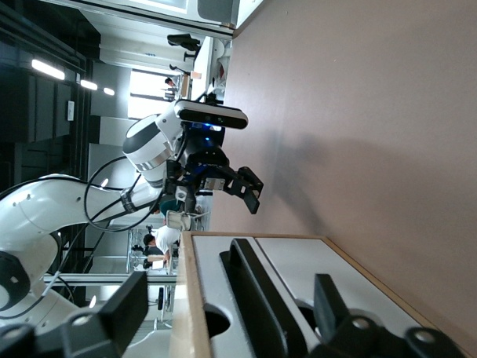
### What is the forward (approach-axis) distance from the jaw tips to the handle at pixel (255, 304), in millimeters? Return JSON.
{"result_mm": 55}

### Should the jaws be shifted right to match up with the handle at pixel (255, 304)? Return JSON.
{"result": true}

